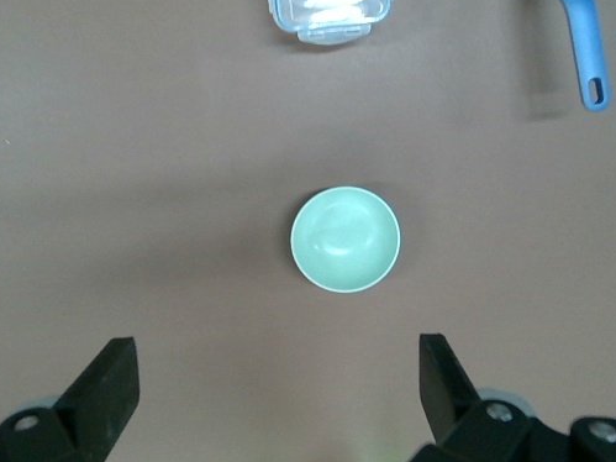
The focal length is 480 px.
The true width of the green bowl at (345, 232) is 137 millimetres.
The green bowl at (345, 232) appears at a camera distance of 630 millimetres.
